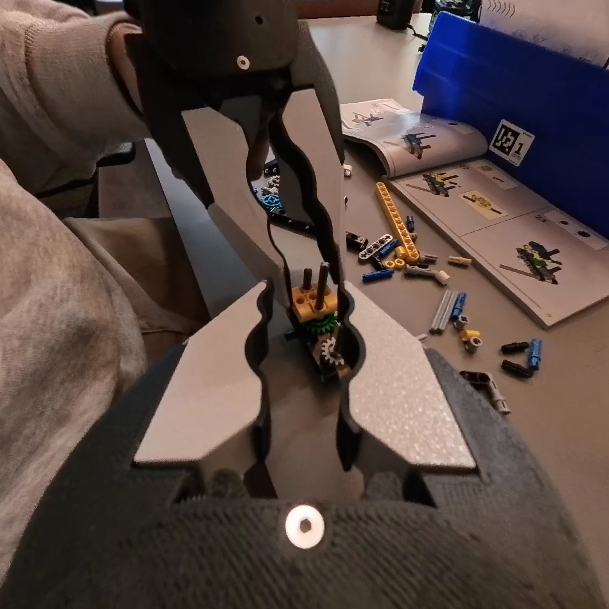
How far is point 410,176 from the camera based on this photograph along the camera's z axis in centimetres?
31.7

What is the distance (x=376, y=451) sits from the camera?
67 mm

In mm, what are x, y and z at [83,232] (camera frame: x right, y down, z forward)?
(-198, -64, 285)

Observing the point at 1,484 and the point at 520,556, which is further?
the point at 1,484

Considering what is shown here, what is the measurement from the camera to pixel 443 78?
35.5 cm

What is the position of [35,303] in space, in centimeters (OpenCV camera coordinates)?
(-10.2, 0.0, 12.0)

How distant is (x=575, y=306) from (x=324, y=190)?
199 mm

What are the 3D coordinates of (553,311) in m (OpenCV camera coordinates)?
(0.174, 0.005, 0.216)

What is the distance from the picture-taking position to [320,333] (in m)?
0.183

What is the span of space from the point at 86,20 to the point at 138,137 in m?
0.066

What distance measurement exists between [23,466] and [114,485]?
0.088 metres

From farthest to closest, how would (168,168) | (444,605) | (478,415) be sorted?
(168,168) > (478,415) > (444,605)

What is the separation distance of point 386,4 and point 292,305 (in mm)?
833

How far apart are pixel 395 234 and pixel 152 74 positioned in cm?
19.4

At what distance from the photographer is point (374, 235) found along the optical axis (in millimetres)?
265

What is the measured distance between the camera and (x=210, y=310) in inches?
8.24

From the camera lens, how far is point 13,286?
0.127 meters

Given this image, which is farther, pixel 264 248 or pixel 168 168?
pixel 168 168

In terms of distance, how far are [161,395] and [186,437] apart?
0.60 inches

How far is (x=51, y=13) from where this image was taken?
21.8cm

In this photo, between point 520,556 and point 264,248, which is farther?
point 264,248

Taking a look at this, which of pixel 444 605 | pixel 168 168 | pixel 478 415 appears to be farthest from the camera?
pixel 168 168

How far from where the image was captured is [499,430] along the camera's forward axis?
6.8cm
